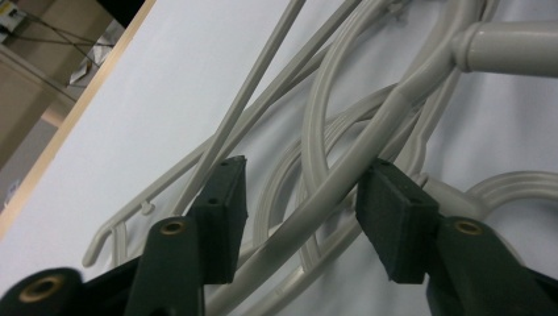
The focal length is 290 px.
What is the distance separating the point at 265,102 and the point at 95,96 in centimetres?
28.3

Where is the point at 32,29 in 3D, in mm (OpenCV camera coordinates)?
(-1107, -575, 1272)

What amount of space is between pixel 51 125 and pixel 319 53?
7.442 feet

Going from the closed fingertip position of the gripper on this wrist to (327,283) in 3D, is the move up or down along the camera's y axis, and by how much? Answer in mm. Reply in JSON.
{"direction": "down", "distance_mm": 57}

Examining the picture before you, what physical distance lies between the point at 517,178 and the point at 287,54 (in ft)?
0.620

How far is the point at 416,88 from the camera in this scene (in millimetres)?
83

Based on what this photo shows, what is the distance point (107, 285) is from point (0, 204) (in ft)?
7.889

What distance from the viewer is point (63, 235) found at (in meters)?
0.259

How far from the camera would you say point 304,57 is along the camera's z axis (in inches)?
8.46

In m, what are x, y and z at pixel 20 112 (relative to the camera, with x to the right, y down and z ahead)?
(-1.173, -0.206, 1.284)

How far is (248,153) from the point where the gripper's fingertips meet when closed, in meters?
0.106

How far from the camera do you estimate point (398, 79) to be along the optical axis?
0.623 ft

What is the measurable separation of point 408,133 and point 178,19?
0.355 m

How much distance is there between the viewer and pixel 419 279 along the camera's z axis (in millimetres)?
72

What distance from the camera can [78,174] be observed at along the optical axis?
0.299 m

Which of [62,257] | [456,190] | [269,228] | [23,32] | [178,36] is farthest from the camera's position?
[23,32]

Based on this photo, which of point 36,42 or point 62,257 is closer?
point 62,257

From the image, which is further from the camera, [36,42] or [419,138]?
[36,42]

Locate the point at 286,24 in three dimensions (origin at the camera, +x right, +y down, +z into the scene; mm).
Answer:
(6, -119, 253)

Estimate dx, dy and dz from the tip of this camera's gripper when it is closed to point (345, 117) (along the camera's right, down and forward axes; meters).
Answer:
(0.032, -0.033, 0.067)

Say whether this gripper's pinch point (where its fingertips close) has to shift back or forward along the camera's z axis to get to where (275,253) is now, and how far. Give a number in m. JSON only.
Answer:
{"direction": "back", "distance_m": 0.021}

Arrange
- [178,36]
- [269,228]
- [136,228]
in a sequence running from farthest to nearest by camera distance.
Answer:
[178,36] → [136,228] → [269,228]

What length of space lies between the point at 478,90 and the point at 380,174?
0.125m

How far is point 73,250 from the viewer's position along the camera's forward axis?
0.242 meters

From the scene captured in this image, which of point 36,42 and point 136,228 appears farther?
point 36,42

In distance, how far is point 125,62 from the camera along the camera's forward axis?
386mm

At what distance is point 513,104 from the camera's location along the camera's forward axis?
0.152 m
